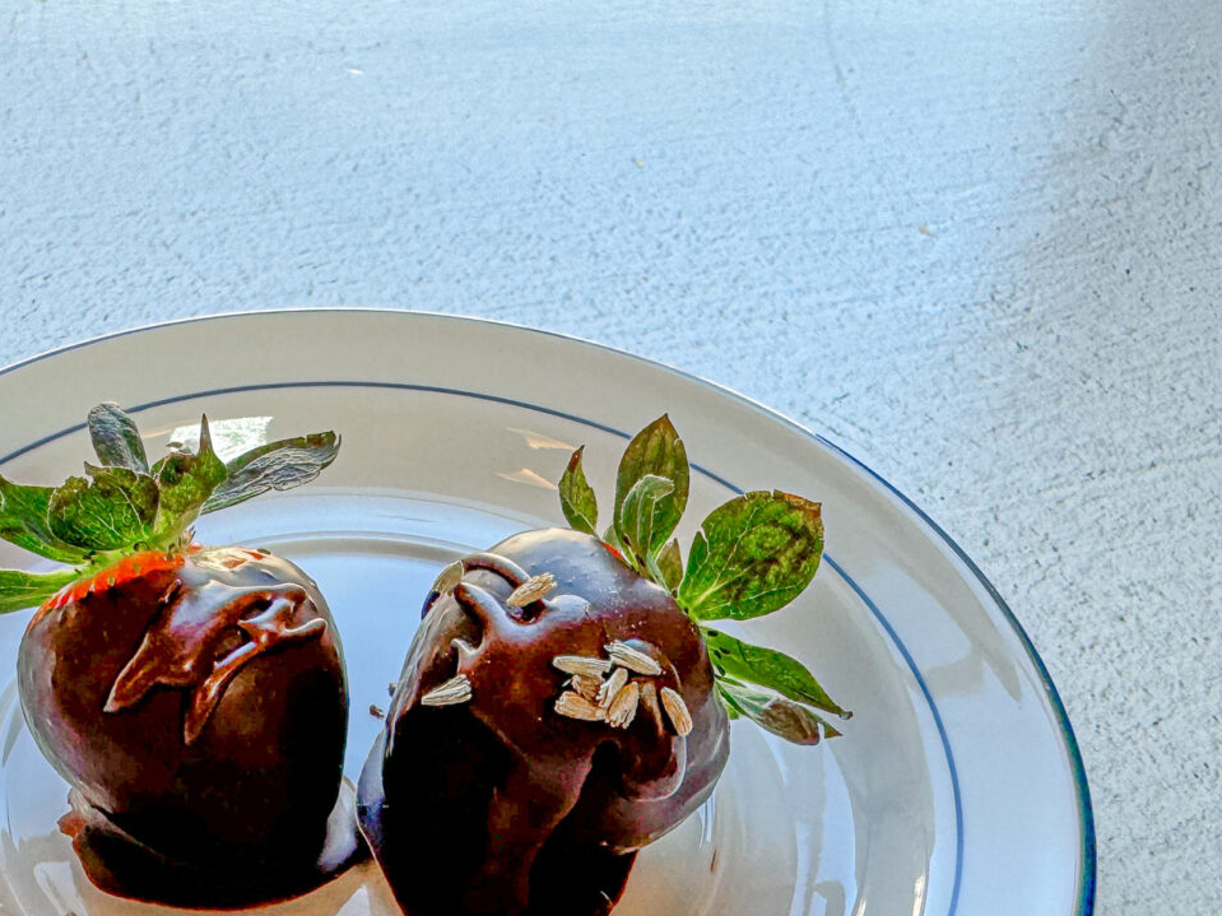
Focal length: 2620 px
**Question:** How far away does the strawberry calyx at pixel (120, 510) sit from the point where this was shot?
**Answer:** 297 millimetres, roughly.

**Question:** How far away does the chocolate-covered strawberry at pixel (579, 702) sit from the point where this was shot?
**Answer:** 292 millimetres, roughly.

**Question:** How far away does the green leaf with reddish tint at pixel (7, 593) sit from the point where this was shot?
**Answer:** 307 millimetres, roughly.

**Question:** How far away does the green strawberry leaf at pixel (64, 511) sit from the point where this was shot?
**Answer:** 297 millimetres, roughly.

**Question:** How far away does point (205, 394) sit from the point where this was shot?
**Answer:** 362 millimetres, roughly.

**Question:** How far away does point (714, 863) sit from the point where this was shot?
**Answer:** 328 millimetres, roughly.

